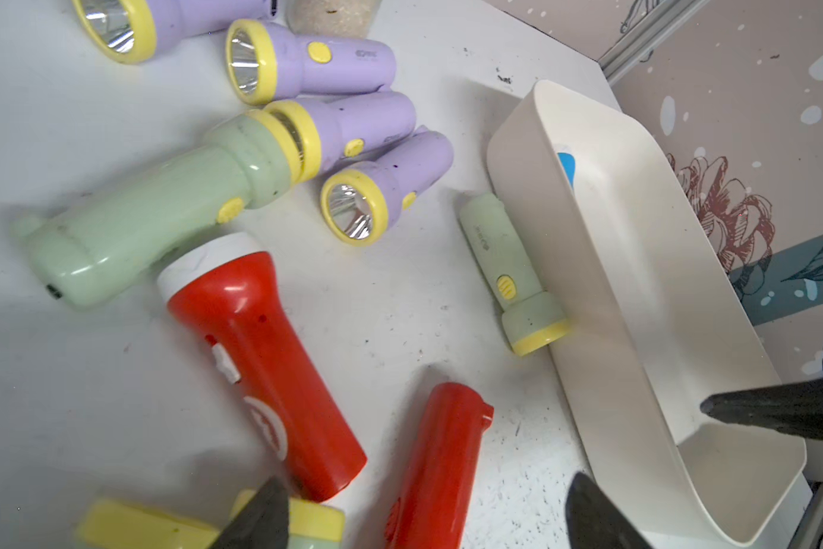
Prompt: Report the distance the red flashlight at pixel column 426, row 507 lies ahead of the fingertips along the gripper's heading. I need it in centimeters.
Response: 5.9 cm

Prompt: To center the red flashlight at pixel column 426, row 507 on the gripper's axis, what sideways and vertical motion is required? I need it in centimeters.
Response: Right by 0.1 cm and down by 9.6 cm

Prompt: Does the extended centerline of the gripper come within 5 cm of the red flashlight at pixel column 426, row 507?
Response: No

